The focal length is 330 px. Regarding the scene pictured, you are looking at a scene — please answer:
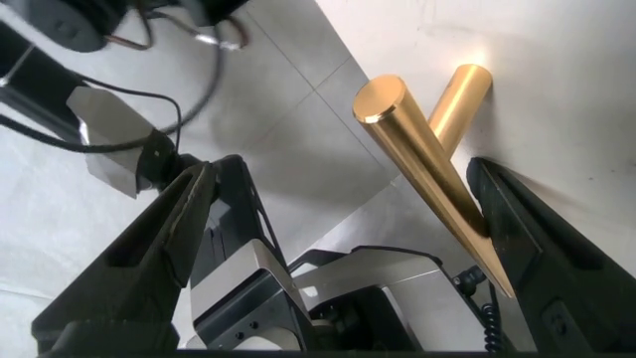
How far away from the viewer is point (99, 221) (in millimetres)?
704

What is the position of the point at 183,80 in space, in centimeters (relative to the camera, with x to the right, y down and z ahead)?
(-23.0, -16.8, 56.2)

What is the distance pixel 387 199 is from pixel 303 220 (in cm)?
24.0

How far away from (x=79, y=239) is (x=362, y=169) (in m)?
0.667

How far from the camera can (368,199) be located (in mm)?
898

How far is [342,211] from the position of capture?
905 mm

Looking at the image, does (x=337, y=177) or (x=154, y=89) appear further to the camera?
(x=337, y=177)

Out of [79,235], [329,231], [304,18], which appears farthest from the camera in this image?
[329,231]

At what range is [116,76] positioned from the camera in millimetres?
546

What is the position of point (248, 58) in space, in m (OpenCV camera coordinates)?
(-0.116, -0.205, 0.561)

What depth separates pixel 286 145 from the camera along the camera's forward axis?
0.708 metres

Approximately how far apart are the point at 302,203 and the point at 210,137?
300mm

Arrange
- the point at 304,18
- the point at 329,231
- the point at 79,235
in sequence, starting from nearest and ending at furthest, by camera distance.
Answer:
the point at 304,18, the point at 79,235, the point at 329,231

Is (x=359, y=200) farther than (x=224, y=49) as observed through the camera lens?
Yes

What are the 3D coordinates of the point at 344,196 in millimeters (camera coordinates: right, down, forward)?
(75, 50, 865)

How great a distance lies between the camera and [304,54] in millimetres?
576

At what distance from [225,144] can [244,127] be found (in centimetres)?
5.7

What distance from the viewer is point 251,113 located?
0.637 m

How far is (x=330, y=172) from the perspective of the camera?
792 mm

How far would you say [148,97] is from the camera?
1.882 feet

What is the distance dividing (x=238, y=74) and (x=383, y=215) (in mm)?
547

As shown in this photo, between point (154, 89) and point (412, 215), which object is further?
point (412, 215)

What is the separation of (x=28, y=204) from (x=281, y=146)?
1.663 ft
